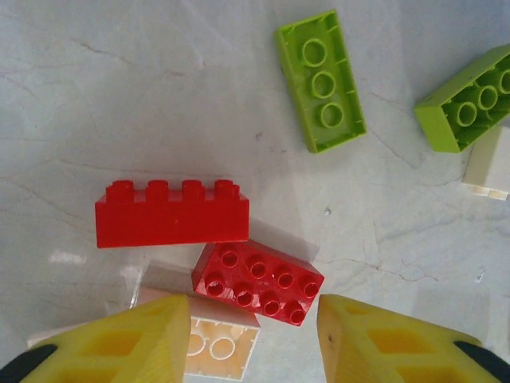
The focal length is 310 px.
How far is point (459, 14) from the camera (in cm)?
18.1
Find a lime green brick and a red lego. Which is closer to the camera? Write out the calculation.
Lime green brick: pixel (314, 59), depth ≈ 15.5 cm
Red lego: pixel (158, 215), depth ≈ 12.9 cm
Compare the depths: 12.9 < 15.5
Closer: red lego
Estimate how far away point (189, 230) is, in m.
0.133
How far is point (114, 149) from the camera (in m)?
0.149
